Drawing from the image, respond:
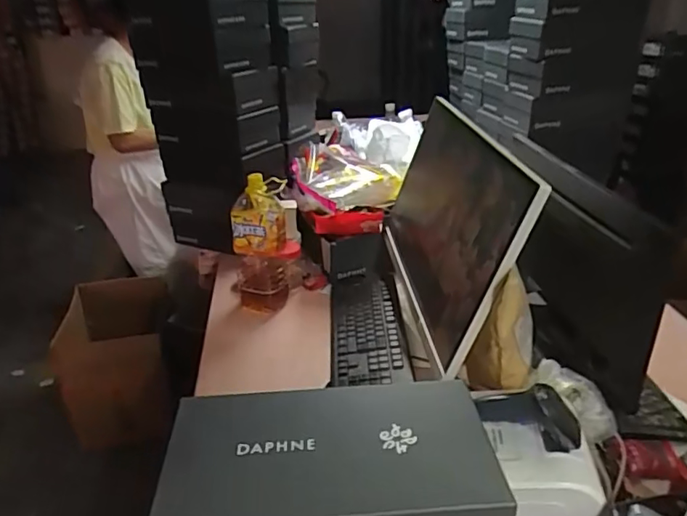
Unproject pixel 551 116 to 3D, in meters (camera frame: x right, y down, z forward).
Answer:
(0.561, -0.381, 1.497)

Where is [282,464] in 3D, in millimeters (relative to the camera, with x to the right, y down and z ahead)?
(-55, 184, 494)

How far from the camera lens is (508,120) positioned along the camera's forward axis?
156.9 cm

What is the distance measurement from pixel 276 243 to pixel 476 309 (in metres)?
0.456

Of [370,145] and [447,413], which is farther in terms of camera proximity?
[370,145]

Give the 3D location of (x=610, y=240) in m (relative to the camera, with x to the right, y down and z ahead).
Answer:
(0.443, -0.028, 0.922)

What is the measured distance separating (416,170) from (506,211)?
0.585 meters

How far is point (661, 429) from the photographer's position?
861 millimetres

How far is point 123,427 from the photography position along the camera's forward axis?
68.28 inches

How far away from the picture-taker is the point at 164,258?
198.8 centimetres

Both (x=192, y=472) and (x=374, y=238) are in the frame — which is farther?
(x=374, y=238)

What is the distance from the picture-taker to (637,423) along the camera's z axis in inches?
33.50

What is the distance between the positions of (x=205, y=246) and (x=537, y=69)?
999 millimetres

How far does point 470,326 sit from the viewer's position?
2.694 feet

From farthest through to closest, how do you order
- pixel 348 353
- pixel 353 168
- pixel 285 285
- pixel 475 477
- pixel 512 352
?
pixel 353 168 > pixel 285 285 > pixel 348 353 > pixel 512 352 > pixel 475 477

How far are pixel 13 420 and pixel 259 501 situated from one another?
1.856m

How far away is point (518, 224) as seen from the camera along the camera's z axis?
74.3 cm

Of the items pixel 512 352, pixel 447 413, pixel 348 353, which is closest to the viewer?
pixel 447 413

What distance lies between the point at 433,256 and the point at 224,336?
0.481 metres

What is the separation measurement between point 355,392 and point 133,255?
160.2 cm

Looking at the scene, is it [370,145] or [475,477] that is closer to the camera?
[475,477]

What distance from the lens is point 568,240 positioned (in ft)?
3.086

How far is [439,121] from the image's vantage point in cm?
114.9
